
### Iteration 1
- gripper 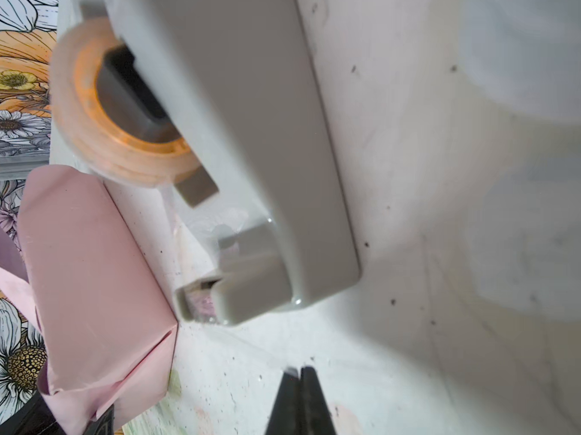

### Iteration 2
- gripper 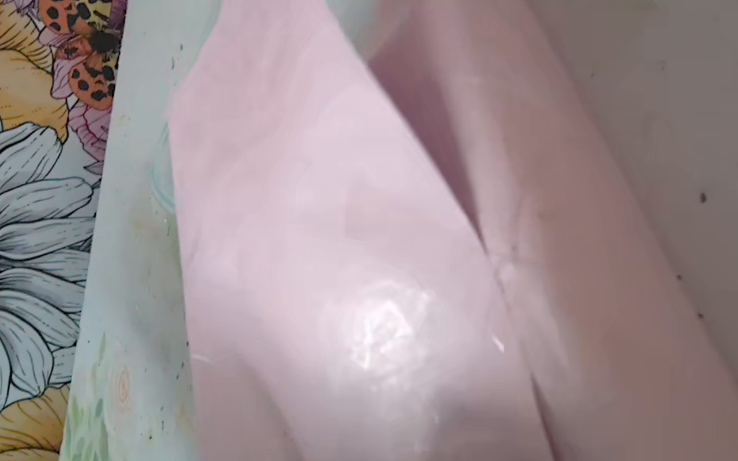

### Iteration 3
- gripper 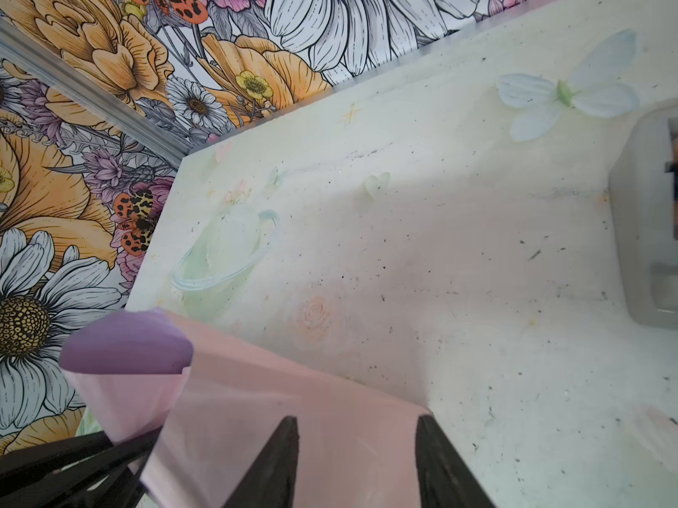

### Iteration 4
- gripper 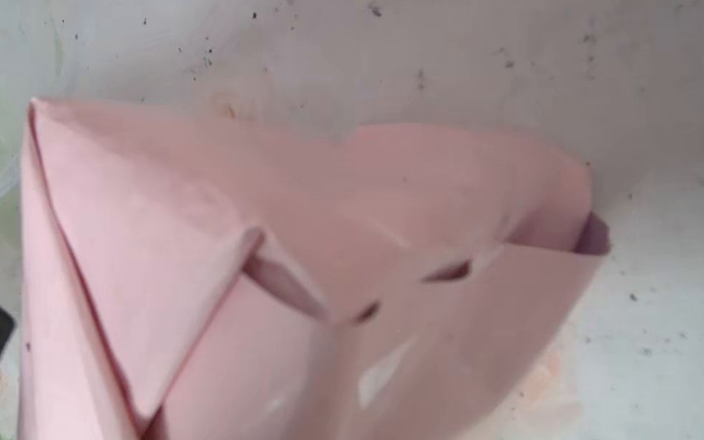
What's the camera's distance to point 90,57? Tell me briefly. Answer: Point 90,57 appears at a camera distance of 28.2 cm.
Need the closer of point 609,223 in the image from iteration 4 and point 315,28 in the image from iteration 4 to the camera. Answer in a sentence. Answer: Comparing point 609,223 in the image from iteration 4 with point 315,28 in the image from iteration 4, the nearer to the camera is point 609,223 in the image from iteration 4.
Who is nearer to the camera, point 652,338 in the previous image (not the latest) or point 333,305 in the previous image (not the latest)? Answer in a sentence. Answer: Between point 652,338 in the previous image (not the latest) and point 333,305 in the previous image (not the latest), the lens is nearest to point 652,338 in the previous image (not the latest).
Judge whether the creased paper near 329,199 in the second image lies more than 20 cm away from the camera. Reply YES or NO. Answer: NO
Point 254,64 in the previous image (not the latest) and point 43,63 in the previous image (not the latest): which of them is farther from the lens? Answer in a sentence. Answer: Comparing point 43,63 in the previous image (not the latest) and point 254,64 in the previous image (not the latest), the more distant object is point 43,63 in the previous image (not the latest).
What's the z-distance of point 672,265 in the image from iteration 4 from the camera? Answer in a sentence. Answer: The camera is separated from point 672,265 in the image from iteration 4 by 15.7 cm.
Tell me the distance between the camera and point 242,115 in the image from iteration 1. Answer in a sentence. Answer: Seen from the camera, point 242,115 in the image from iteration 1 lies at a depth of 7.3 cm.
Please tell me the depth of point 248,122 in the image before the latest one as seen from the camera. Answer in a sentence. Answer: The estimated depth of point 248,122 in the image before the latest one from the camera is 64.3 cm.
